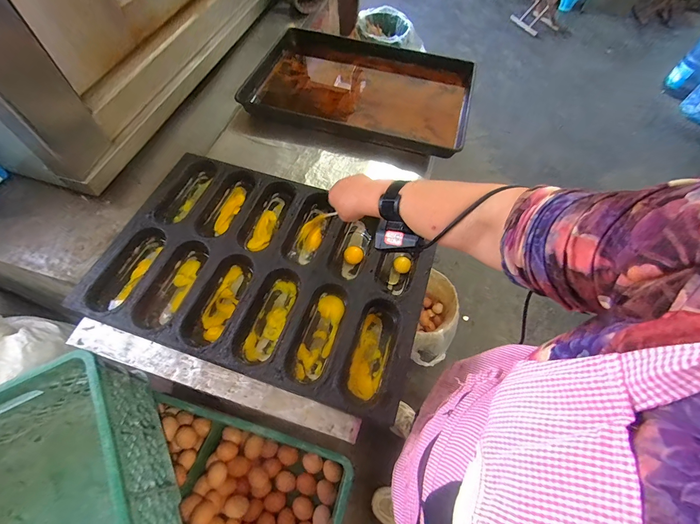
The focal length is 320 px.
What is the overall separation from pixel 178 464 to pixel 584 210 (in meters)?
0.84

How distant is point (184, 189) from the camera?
28.58 inches

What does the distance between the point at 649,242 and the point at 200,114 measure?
3.670 feet

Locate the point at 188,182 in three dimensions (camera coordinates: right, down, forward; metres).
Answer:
(-0.365, -0.180, 0.733)

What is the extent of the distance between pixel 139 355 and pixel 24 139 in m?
0.47

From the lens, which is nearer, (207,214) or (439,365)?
(207,214)

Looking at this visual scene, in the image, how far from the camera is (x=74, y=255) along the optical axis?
27.33 inches

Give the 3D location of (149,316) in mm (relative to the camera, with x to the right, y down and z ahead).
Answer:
(-360, 98, 584)

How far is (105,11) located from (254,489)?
1072 mm

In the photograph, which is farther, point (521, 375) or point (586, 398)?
point (521, 375)

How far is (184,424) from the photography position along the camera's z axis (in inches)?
29.49

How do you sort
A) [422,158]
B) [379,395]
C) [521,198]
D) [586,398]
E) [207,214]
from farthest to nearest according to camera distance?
1. [422,158]
2. [207,214]
3. [379,395]
4. [521,198]
5. [586,398]

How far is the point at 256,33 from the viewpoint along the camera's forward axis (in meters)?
1.20

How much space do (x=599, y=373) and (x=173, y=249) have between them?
0.66 m

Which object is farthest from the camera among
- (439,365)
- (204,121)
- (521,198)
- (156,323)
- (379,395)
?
(439,365)

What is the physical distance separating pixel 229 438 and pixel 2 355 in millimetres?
487

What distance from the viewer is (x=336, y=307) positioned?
1.991 feet

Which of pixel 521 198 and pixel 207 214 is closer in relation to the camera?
pixel 521 198

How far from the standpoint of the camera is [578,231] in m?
0.27

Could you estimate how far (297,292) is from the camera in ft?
2.04

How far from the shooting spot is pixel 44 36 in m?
0.58

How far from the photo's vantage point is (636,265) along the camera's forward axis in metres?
0.21

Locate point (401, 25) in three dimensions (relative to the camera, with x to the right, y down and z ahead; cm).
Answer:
(30.5, -139.3, 190.4)
